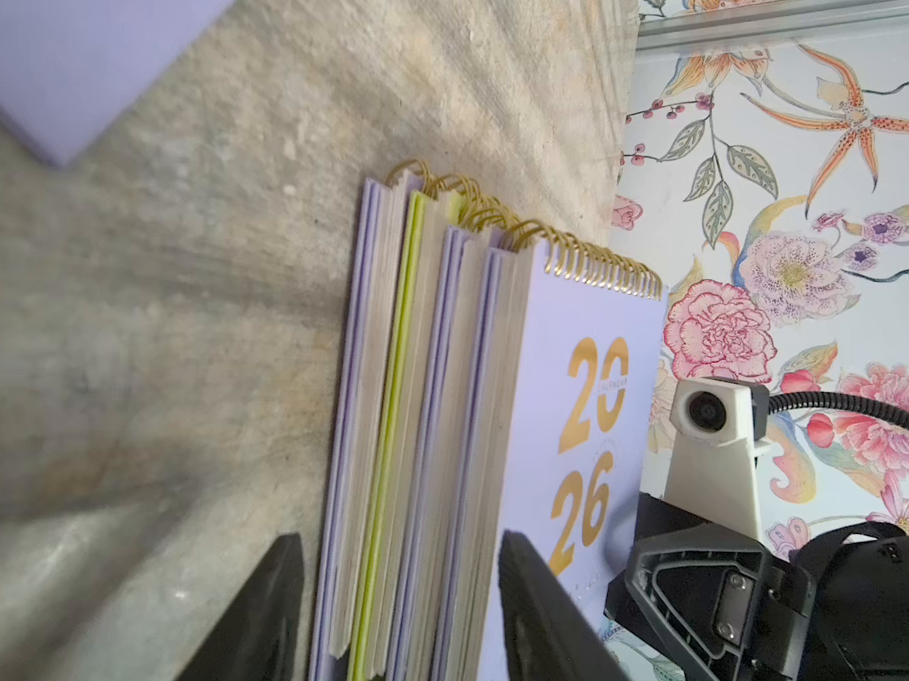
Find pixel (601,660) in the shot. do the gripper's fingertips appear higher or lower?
higher
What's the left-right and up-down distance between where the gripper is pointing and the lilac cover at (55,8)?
50 mm left, 95 mm up
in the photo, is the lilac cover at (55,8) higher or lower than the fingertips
higher
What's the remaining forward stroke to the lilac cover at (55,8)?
14 mm
